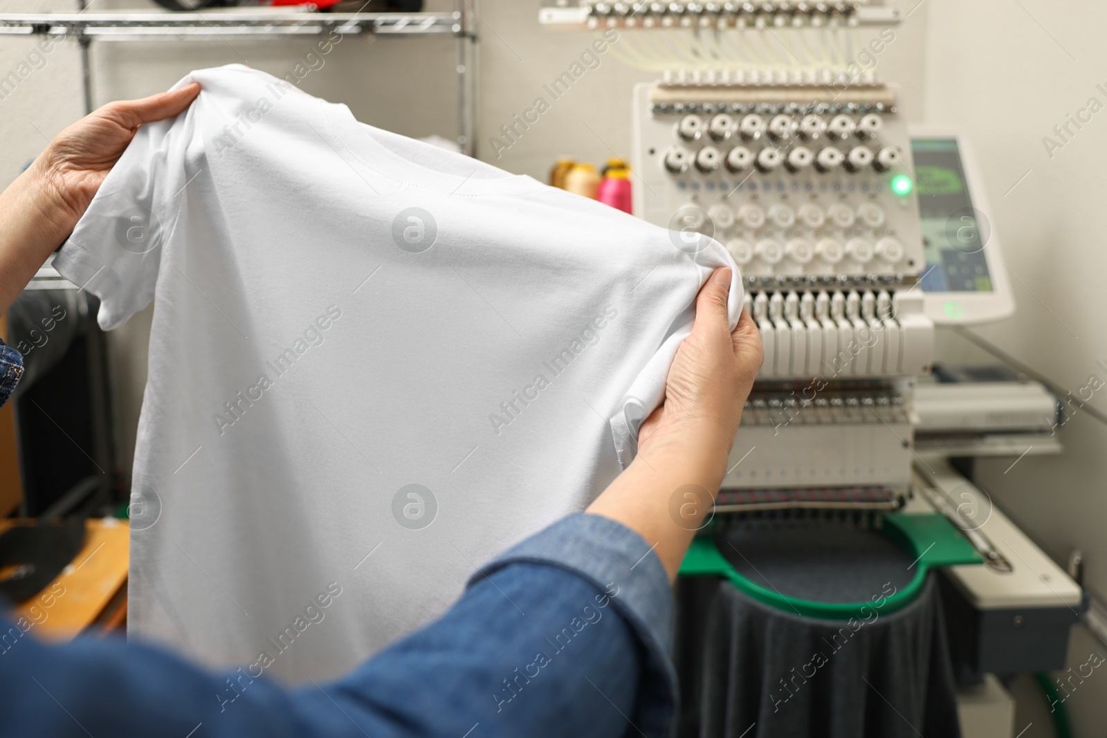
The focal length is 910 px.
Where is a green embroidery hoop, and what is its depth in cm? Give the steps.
Position in the image: (897, 526)
Edges: (678, 575), (977, 552)
Size in pixels = sqrt((977 - 678)**2 + (575 - 552)**2) = 300 px
True size ~ 40.0 cm
Distance from the camera = focal length * true size / size in pixels = 910 * 40.0 / 300 = 121.3 cm
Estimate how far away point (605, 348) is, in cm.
85.4
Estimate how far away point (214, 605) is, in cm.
91.1
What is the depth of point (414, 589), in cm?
89.5
